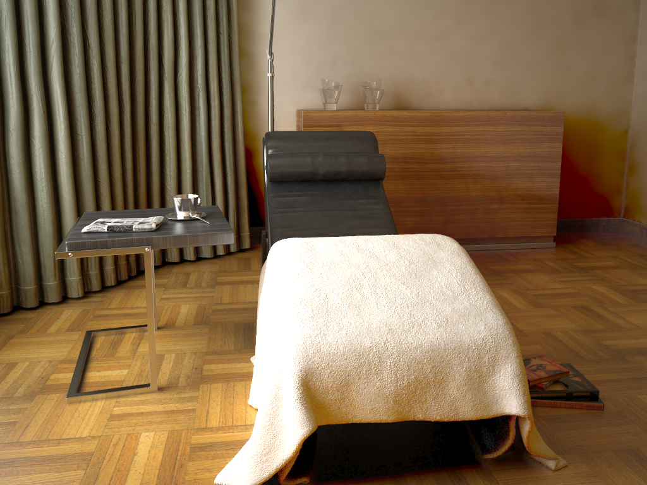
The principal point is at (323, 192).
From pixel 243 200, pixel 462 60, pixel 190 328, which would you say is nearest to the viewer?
pixel 190 328

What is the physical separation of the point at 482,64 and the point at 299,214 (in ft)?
6.80

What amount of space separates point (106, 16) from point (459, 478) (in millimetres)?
2479

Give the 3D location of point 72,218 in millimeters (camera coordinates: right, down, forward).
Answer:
(-1174, 121, 2615)

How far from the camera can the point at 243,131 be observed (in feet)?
11.4

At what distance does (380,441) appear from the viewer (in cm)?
157

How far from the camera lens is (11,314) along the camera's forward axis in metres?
2.50

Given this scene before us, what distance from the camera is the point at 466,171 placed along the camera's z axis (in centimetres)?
351

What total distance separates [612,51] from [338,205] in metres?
2.67

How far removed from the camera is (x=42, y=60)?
2.53m

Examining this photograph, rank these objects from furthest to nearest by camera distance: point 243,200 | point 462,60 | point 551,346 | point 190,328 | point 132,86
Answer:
point 462,60 > point 243,200 > point 132,86 > point 190,328 > point 551,346

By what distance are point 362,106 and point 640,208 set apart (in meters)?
2.14

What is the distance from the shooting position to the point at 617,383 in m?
1.90

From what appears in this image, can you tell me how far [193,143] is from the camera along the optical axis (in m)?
3.28

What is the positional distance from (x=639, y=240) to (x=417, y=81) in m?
1.90

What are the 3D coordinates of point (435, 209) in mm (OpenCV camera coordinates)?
(704, 108, 3523)

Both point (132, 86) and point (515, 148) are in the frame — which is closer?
point (132, 86)

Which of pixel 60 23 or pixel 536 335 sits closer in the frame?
pixel 536 335

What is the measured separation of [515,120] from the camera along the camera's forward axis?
11.5 ft

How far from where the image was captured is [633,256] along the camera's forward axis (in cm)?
348

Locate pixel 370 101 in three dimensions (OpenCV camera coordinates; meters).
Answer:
(0.29, -0.57, 3.47)

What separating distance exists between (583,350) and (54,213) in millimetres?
2335

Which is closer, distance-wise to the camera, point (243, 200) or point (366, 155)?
point (366, 155)
